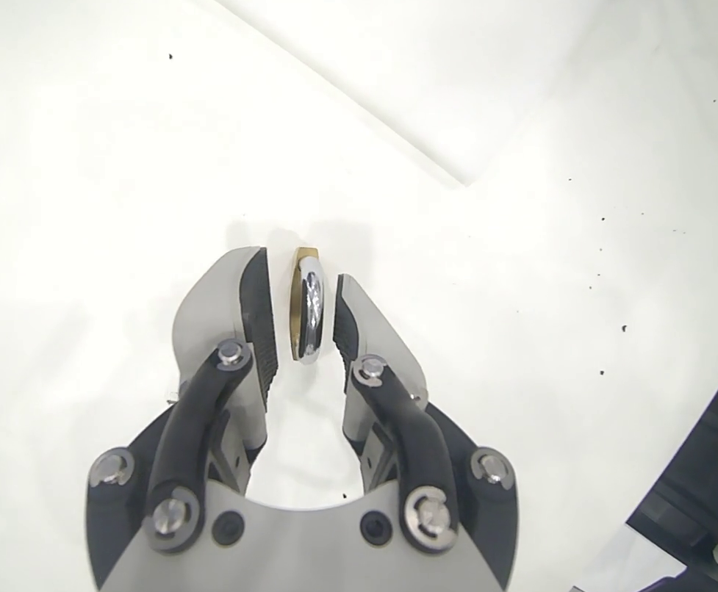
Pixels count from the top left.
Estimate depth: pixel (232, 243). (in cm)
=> 15.7 centimeters
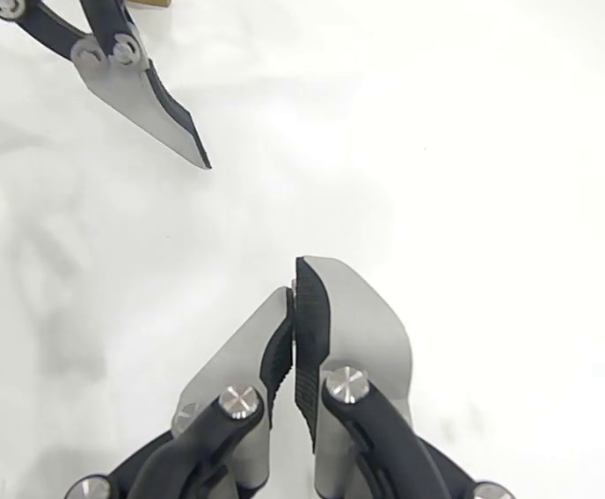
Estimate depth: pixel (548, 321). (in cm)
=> 19.4 centimeters
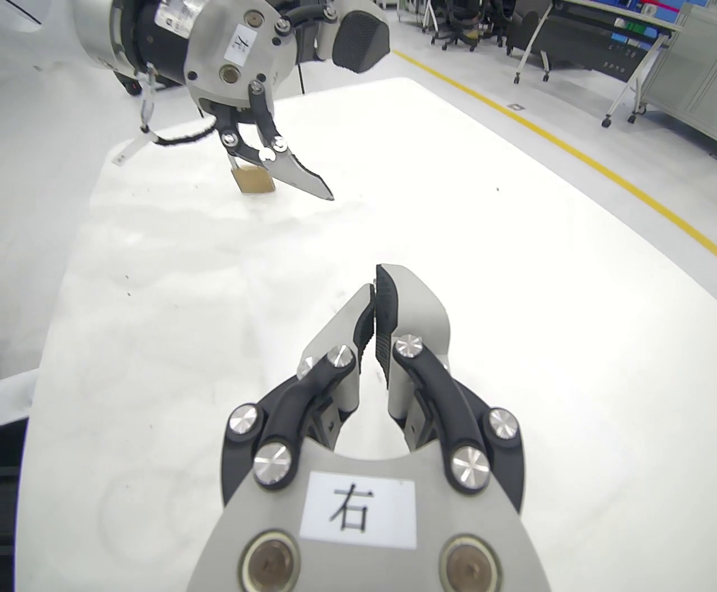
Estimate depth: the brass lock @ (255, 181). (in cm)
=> 32.6 centimeters
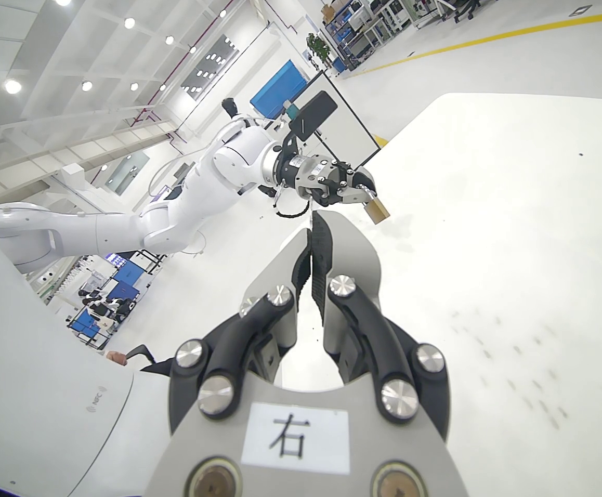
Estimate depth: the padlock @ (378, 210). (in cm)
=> 35.7 centimeters
